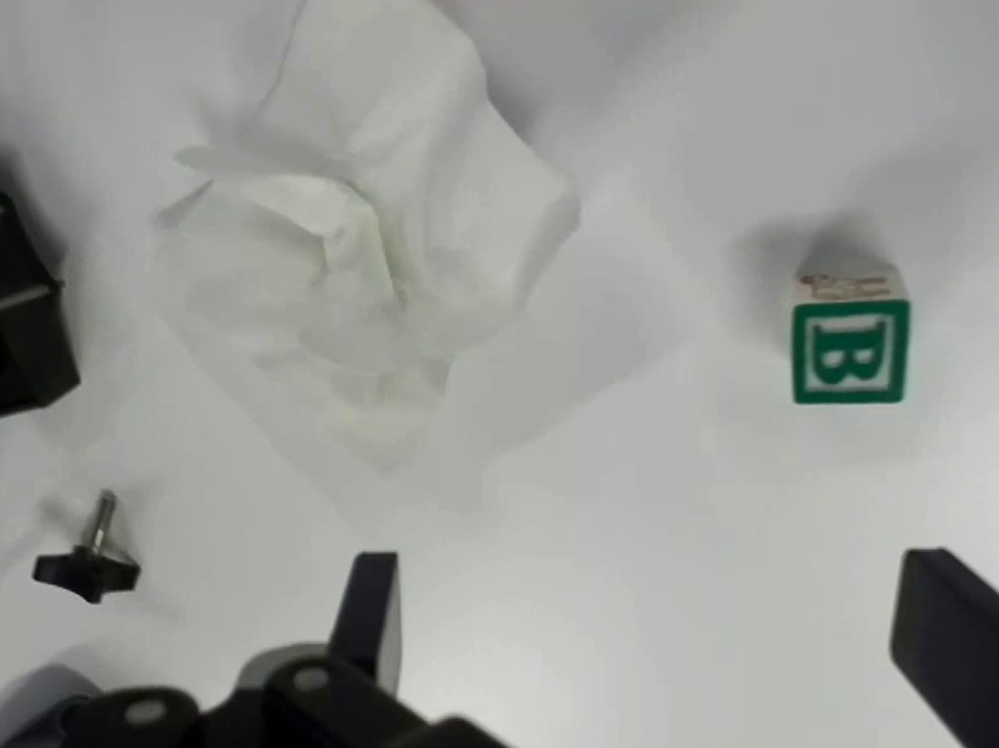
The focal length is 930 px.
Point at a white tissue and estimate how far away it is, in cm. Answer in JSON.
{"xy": [374, 225], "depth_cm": 31.9}
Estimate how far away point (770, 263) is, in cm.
29.0
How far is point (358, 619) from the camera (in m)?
0.132
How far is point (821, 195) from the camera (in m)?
0.276
